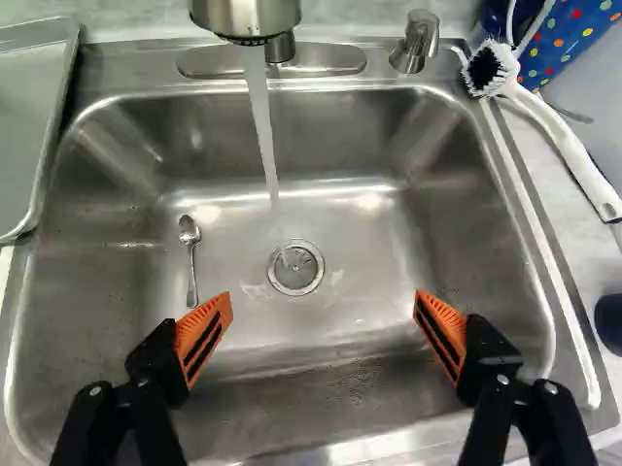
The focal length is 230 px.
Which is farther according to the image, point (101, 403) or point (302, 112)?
point (302, 112)

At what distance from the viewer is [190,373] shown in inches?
5.08

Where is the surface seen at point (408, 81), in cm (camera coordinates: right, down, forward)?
(12.6, -23.3, 33.1)

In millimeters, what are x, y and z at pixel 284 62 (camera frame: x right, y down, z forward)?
(-48, -237, 302)

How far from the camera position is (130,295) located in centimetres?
32.4

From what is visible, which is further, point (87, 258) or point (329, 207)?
point (329, 207)

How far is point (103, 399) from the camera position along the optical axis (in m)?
0.097

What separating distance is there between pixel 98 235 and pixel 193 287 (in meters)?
0.171

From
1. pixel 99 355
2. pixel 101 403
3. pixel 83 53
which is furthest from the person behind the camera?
pixel 83 53

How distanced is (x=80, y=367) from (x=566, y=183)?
2.042 ft

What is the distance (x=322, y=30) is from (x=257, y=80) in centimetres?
31.7

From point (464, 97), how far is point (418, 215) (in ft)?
0.663

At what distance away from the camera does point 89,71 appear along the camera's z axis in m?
0.290

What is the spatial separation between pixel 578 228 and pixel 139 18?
63.9 cm

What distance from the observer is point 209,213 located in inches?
17.74

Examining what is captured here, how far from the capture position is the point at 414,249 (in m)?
0.456

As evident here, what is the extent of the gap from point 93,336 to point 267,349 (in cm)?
23.8

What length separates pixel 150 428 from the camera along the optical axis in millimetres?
85

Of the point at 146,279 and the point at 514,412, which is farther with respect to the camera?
the point at 146,279

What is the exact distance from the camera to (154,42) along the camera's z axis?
31.5cm

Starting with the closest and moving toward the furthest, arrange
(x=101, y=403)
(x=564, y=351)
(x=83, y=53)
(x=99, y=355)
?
(x=101, y=403) → (x=564, y=351) → (x=99, y=355) → (x=83, y=53)

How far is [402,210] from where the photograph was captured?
1.561 ft

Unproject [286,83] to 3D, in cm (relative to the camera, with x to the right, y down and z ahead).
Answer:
(-4.7, -21.4, 30.8)
